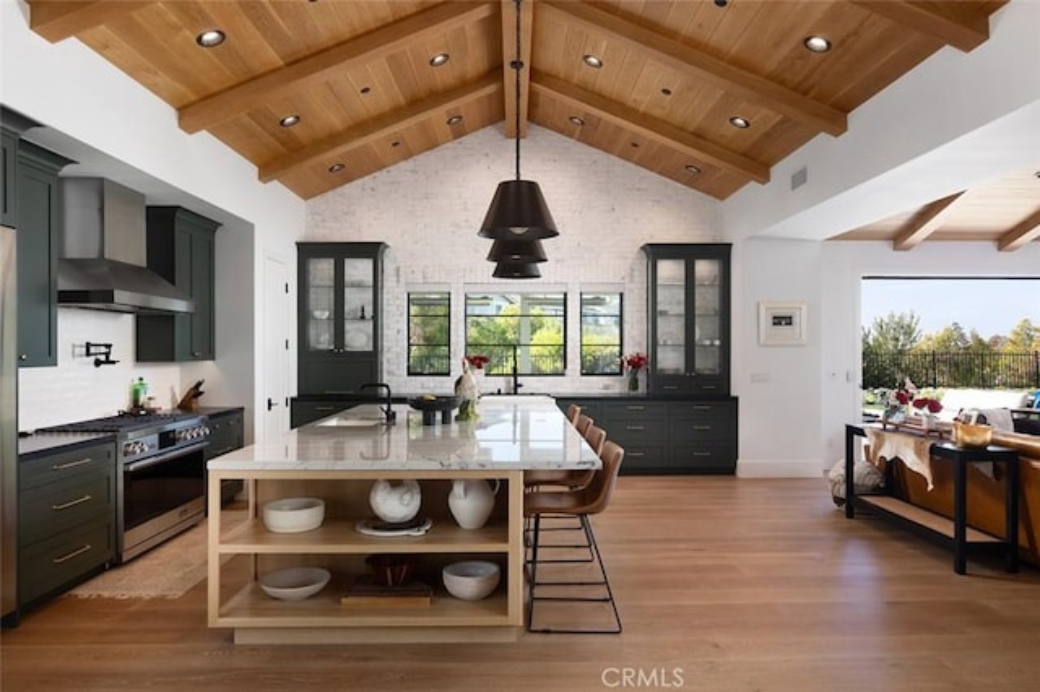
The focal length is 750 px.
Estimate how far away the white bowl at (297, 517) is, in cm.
339.6
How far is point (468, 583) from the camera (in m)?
3.434
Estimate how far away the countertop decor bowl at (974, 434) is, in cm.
465.2
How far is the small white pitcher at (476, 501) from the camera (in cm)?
344.1
